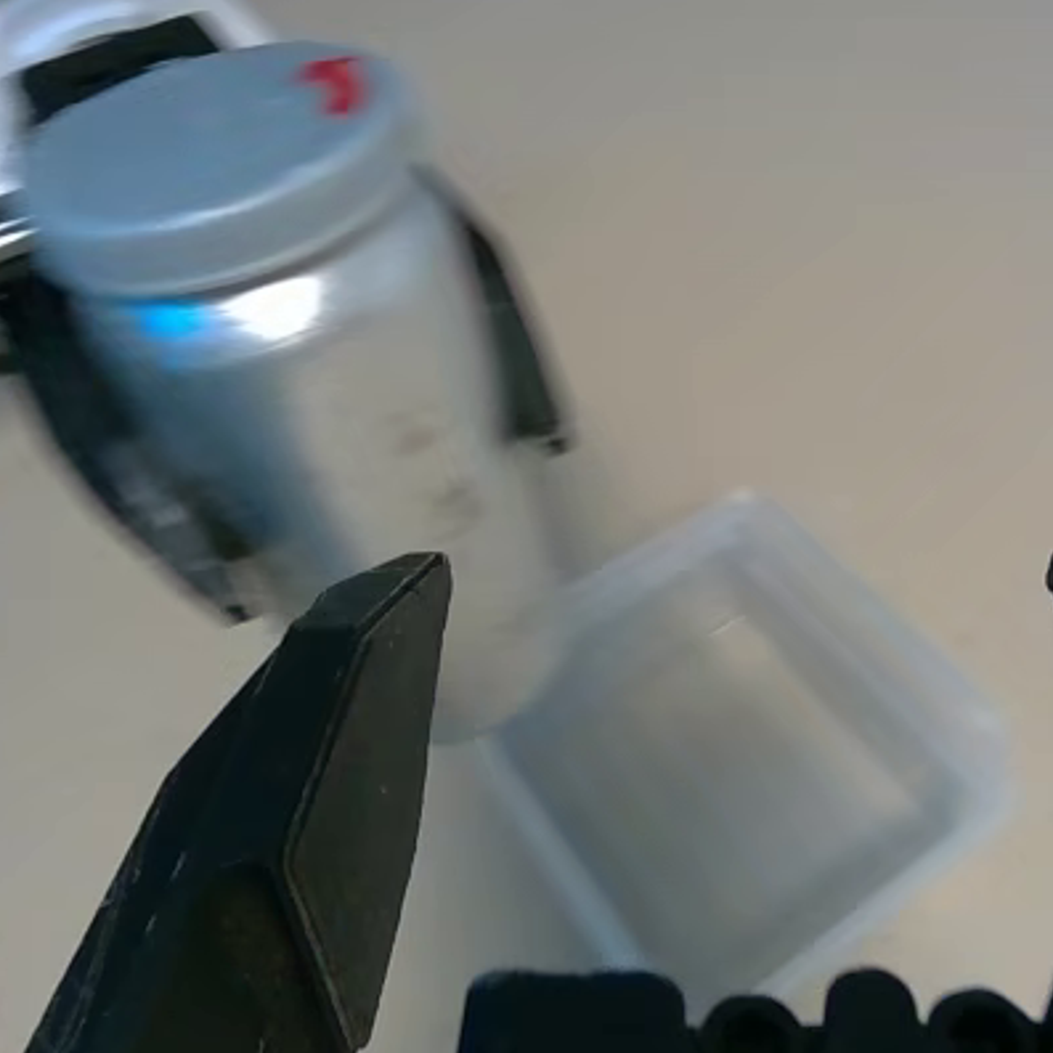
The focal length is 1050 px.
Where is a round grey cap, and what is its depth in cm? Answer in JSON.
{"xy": [213, 171], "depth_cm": 12.9}
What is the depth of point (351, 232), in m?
0.13
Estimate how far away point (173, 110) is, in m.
0.14
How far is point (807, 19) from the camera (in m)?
0.58
